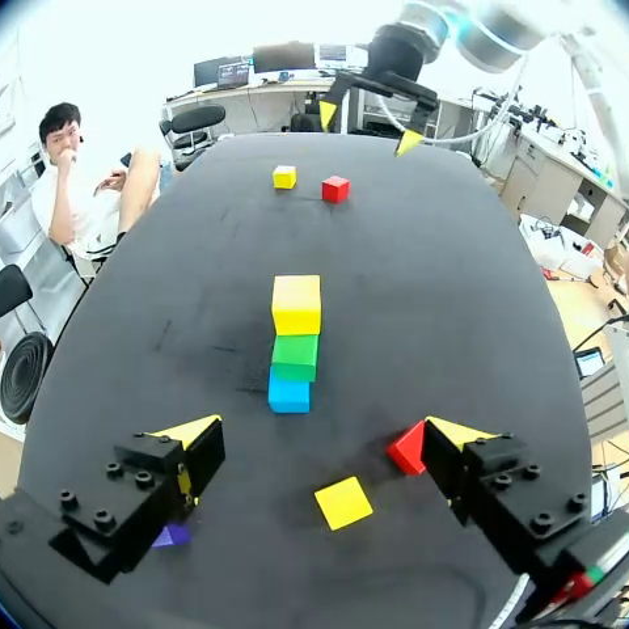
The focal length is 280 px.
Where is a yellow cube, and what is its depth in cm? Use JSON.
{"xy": [342, 501], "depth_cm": 15.9}
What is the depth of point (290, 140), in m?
0.57
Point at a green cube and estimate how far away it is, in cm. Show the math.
Pixel: (296, 353)
Edges: (295, 336), (295, 380)
Apparent size = 380 − 336 = 44 px
True size ≈ 3.2 cm
Depth = focal length × true size / apparent size = 280 × 3.2 / 44 = 20.4 cm
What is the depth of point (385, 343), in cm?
26.2
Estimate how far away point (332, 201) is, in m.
0.40
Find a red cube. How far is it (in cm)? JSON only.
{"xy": [337, 186], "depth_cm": 37.4}
